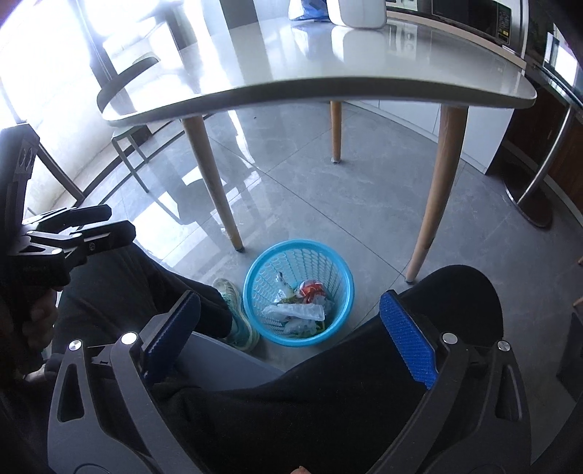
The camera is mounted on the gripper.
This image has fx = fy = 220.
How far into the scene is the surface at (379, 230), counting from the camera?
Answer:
0.842 meters.
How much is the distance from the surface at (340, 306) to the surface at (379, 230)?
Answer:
0.393 meters.
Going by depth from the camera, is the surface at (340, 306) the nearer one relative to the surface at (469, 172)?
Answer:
Yes.
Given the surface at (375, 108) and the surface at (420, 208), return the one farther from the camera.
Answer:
The surface at (375, 108).
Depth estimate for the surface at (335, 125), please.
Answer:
0.854 meters.
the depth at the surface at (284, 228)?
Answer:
0.923 meters.
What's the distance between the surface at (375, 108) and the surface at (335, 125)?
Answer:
0.648 meters.
